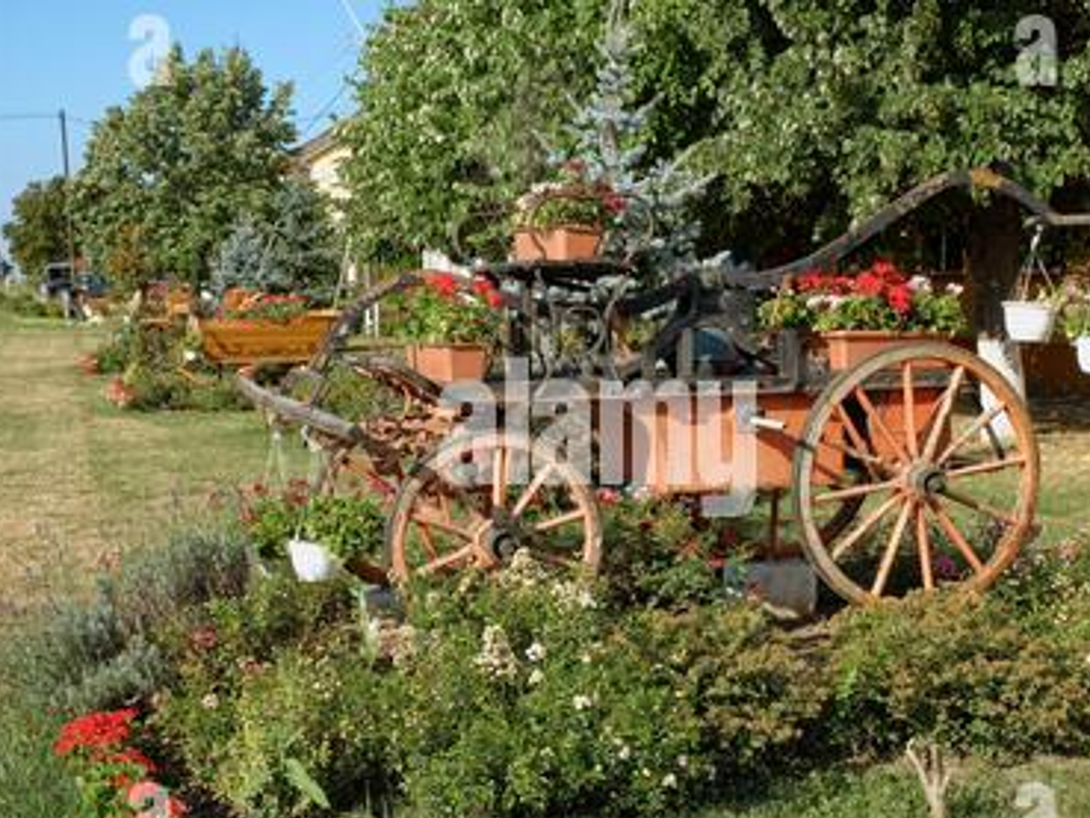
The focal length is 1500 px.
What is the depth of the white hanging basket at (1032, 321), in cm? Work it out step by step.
Endpoints: (1003, 321), (1055, 321)
Real size ≈ 25.1 cm
Size in pixels = 1055 - 1003 = 52 px
Distance = focal length × real size / size in pixels = 1500 × 25.1 / 52 = 724.0 cm
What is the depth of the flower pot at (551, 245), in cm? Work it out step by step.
Endpoints: (512, 243), (602, 241)
Real size ≈ 33.6 cm
Size in pixels = √((602 - 512)² + (243 - 241)²) = 90 px
Distance = focal length × real size / size in pixels = 1500 × 33.6 / 90 = 560.0 cm
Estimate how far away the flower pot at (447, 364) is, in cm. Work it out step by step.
Endpoints: (407, 362), (489, 362)
Real size ≈ 32.4 cm
Size in pixels = 489 - 407 = 82 px
Distance = focal length × real size / size in pixels = 1500 × 32.4 / 82 = 592.7 cm
